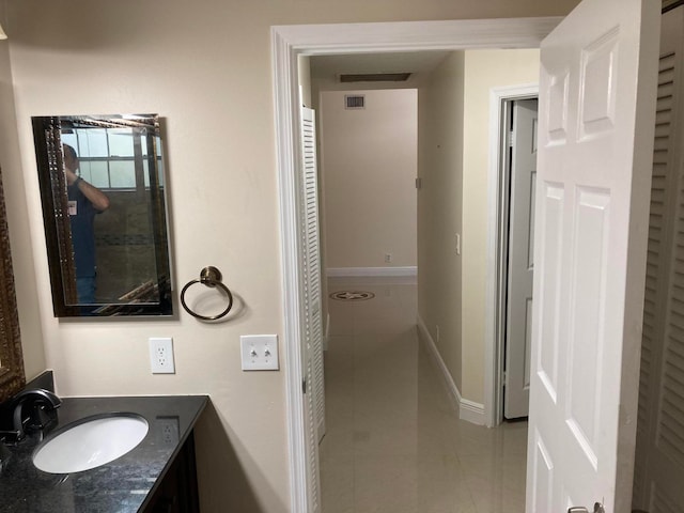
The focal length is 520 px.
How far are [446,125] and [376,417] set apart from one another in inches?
77.8

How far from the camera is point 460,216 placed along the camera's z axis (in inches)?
125

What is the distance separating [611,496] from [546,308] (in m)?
0.59

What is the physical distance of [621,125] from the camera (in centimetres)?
93

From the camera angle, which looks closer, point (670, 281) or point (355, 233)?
point (670, 281)

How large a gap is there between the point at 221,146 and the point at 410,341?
11.5 feet

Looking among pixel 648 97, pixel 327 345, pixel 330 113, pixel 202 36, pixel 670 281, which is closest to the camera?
pixel 648 97

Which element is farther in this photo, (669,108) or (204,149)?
(204,149)

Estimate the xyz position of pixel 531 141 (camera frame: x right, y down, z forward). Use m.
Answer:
(1.06, -0.64, 2.91)

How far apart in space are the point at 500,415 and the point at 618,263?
8.27 feet

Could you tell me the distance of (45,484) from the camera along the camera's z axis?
1316mm

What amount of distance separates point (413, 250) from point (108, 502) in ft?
20.4

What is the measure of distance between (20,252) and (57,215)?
0.16 metres

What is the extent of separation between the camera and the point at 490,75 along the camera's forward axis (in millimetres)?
2865

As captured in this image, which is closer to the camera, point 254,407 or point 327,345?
point 254,407

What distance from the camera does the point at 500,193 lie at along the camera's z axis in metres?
2.94

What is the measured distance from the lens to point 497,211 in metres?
2.95

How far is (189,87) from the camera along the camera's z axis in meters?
1.58

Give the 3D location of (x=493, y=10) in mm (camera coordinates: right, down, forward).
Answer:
(434, -706, 1497)

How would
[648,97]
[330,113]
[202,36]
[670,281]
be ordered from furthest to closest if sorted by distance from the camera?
[330,113], [202,36], [670,281], [648,97]

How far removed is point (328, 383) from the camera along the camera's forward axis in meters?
3.91

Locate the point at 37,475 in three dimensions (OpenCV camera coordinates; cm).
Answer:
(-79, 57, 136)

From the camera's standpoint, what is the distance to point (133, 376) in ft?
5.76
